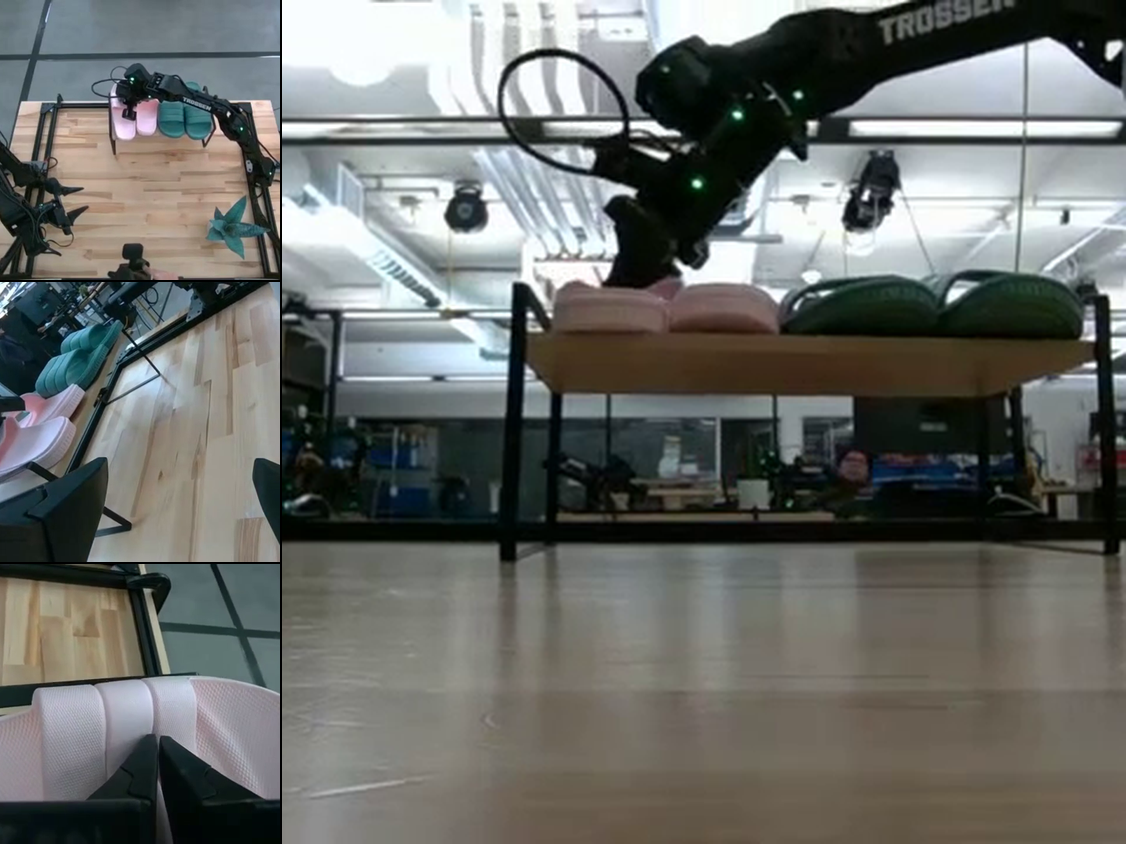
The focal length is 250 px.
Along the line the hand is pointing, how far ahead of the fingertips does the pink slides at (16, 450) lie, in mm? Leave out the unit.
212

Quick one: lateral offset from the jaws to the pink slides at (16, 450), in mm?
left: 205

